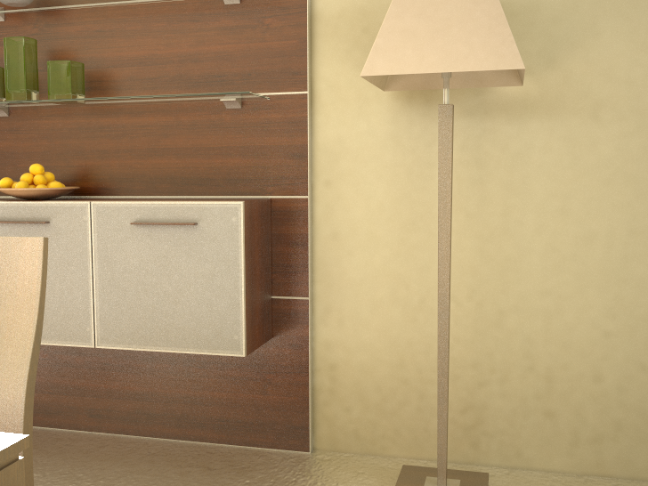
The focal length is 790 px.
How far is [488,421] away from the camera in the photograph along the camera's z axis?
10.1ft

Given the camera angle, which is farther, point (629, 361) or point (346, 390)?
point (346, 390)

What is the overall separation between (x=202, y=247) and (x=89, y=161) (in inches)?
31.6

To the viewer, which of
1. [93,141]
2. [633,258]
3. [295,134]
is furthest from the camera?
[93,141]

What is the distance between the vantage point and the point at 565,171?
2933mm

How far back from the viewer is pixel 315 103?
123 inches

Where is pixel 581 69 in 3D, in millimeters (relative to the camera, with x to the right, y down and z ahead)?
(919, -619, 2891)

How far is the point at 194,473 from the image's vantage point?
9.75 feet

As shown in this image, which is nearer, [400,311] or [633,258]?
[633,258]

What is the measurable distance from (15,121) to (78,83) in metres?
0.44

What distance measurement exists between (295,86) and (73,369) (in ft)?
5.16

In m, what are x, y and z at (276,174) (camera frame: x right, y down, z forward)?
(-0.19, -0.27, 3.14)

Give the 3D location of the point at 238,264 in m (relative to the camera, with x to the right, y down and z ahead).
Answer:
(-0.31, 0.08, 2.84)

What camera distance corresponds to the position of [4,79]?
10.7 feet

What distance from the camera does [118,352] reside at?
133 inches

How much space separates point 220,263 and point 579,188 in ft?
4.36

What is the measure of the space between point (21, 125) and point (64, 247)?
28.6 inches

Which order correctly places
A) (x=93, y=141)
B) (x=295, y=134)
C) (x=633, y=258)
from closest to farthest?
(x=633, y=258) < (x=295, y=134) < (x=93, y=141)

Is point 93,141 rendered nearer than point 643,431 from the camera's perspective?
No

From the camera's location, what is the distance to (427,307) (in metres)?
3.09

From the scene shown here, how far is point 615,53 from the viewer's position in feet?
9.39

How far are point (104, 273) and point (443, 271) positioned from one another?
1.27m

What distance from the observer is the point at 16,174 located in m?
3.41
